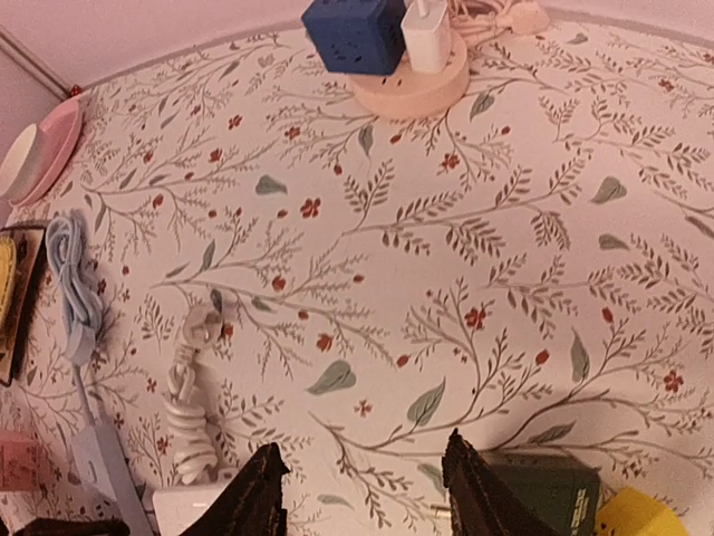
- Order the surface at [76, 259] and the surface at [109, 495] by distance to the camera: which is closest?
- the surface at [109, 495]
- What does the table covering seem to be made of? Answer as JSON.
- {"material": "fabric"}
- Between the surface at [185, 408] and the surface at [122, 34], which is at greater depth?
- the surface at [122, 34]
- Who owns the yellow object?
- I can't tell from the photo who owns it.
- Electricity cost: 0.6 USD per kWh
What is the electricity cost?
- 0.6 USD per kWh
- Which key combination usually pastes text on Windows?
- Ctrl+V
- Say how far the plug at [426, 34] is from the surface at [279, 367]. (in millimetres)
- 247 mm
- Range to the plug at [426, 34], in millimetres?
- 223 mm
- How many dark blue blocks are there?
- There is one dark blue block.
